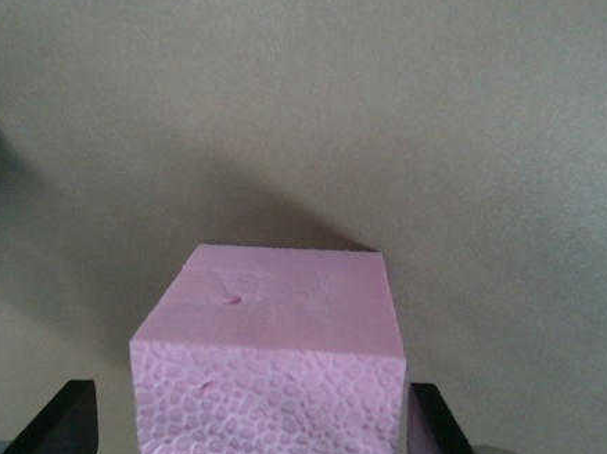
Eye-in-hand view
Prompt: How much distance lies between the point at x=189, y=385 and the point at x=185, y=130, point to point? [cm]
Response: 8.0

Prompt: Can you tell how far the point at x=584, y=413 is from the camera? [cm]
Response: 18.9

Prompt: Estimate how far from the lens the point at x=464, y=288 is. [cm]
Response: 17.7

